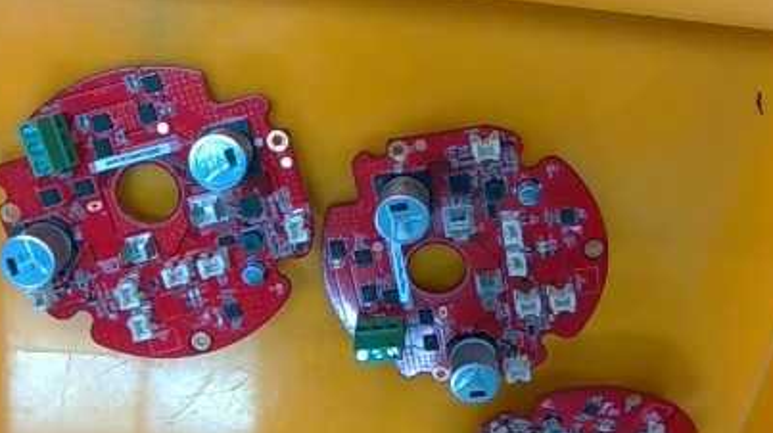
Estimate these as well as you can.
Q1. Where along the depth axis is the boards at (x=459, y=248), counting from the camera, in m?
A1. Depth: 0.242 m.

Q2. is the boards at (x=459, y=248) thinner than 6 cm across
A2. No.

